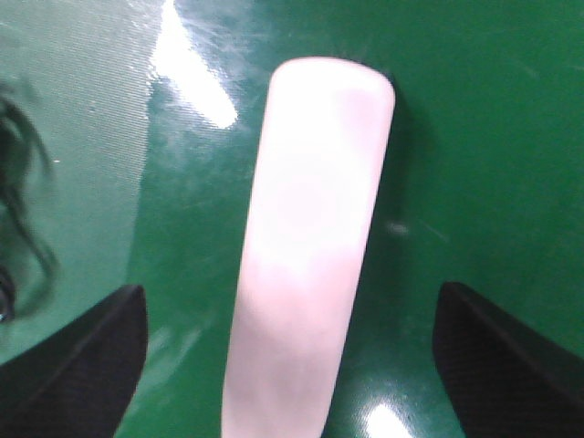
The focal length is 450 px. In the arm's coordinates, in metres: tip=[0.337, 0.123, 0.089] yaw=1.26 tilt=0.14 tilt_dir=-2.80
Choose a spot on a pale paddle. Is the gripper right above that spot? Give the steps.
Pale paddle: at (310, 229)
Spot straight below the gripper: (297, 279)
Error right in the picture ≈ 0.004 m
Error up in the picture ≈ 0.017 m
Picture right, in the arm's axes = (cos(yaw), sin(yaw)) = (cos(1.26), sin(1.26)) = (0.306, 0.952)
Picture up, in the arm's axes = (-sin(yaw), cos(yaw)) = (-0.952, 0.306)
Move = error right * picture right + error up * picture up = 0.004 * (0.306, 0.952) + 0.017 * (-0.952, 0.306) = (-0.015, 0.009) m
New position = tip + move = (0.337, 0.123) + (-0.015, 0.009) = (0.322, 0.132) m
Distance to move = sqrt((-0.015)^2 + 0.009^2) = 0.017 m
Lined up (within 0.02 m)? 0.017 < 0.02, so yes
